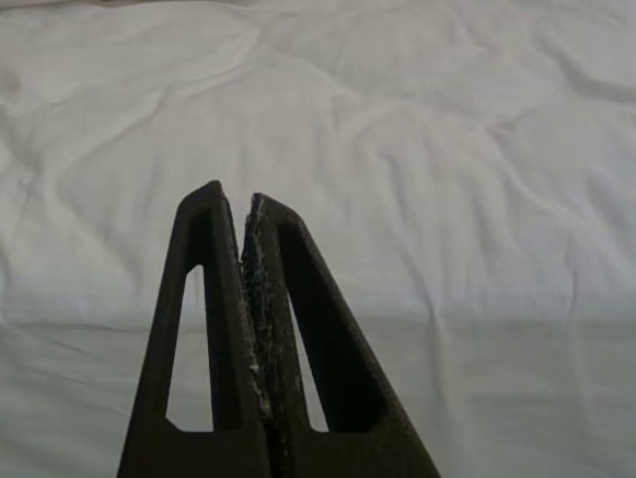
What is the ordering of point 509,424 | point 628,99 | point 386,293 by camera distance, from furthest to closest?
point 628,99, point 509,424, point 386,293

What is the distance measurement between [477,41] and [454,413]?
0.895 ft

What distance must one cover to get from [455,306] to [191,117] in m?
0.185

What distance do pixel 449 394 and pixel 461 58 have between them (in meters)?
0.238

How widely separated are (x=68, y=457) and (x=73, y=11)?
1.060 ft

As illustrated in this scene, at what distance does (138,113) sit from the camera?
422mm

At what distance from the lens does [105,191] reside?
38.1 centimetres

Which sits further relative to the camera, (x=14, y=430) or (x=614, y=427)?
(x=614, y=427)

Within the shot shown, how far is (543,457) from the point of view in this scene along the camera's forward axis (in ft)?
1.466

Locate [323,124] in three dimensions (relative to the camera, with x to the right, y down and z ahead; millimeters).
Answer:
(1, -69, 440)

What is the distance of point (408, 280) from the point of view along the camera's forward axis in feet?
1.278

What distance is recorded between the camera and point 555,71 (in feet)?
1.701

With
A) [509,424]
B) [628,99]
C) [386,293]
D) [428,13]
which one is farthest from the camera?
[428,13]

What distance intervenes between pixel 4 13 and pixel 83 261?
0.258 m

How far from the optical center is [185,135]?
412 millimetres

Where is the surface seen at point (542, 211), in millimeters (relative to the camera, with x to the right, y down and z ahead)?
(120, -15, 419)

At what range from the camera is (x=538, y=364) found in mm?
412

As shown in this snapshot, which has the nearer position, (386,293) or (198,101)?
(386,293)

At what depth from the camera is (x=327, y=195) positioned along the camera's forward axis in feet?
1.317

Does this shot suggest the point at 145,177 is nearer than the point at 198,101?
Yes

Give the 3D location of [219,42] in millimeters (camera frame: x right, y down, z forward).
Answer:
(-73, -143, 514)

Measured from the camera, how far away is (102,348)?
0.369 meters

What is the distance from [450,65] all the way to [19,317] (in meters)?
0.331
